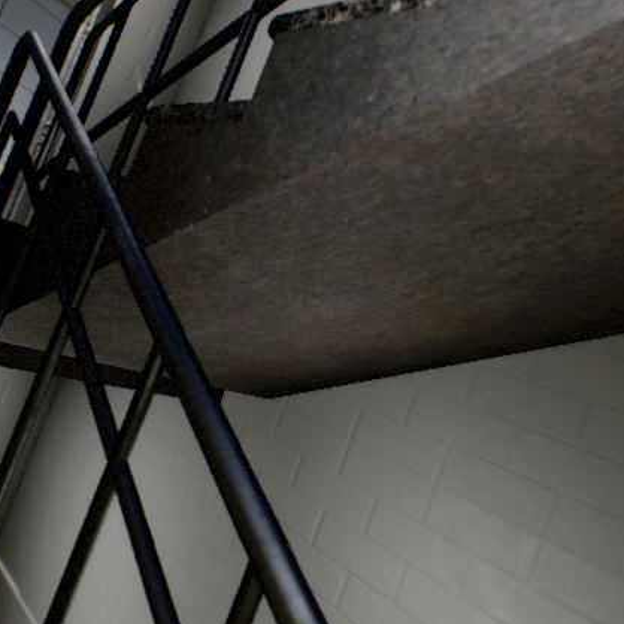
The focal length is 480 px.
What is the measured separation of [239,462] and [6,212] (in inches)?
124

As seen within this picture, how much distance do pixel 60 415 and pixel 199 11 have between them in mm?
3341

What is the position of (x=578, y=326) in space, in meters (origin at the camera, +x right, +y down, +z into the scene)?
(0.85, 0.04, 1.69)

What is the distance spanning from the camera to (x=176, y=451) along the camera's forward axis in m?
2.72

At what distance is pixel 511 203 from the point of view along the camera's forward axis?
91cm

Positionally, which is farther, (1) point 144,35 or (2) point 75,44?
(1) point 144,35

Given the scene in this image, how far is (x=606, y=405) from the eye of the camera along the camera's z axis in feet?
5.87

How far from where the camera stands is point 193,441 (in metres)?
2.68

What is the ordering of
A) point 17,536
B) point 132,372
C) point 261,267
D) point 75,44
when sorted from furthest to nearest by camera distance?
point 17,536, point 75,44, point 132,372, point 261,267

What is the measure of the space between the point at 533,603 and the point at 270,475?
1.16 metres

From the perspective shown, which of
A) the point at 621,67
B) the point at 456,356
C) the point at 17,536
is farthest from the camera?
the point at 17,536

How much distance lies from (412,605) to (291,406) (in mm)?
955

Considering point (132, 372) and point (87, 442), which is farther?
point (87, 442)

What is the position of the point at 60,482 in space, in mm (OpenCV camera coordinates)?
(-1793, 1213, 3199)

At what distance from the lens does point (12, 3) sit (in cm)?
521

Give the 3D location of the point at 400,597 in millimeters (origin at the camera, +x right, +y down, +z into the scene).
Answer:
(333, 1117, 1940)

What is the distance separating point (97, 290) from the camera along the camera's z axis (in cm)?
108

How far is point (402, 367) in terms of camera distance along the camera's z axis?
206 centimetres

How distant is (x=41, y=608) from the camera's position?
2.97 metres

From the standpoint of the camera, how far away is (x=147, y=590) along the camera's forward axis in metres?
0.60

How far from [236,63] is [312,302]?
595 mm

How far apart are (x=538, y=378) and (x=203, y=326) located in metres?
1.29
